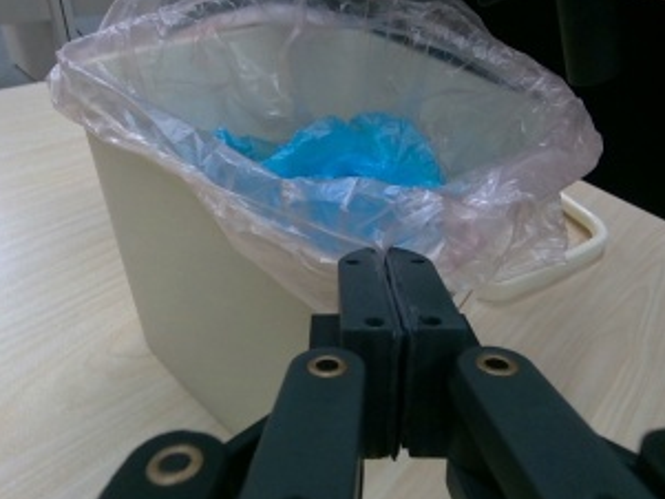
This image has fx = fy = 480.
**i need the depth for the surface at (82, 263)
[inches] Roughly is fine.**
12in, roughly.

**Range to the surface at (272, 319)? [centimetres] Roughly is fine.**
Roughly 15cm from the viewpoint.

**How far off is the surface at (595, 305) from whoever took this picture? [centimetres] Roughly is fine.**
Looks like 33cm.

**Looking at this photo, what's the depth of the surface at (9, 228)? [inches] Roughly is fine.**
Approximately 12in.

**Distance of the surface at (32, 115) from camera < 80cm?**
Yes

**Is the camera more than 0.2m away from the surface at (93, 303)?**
Yes

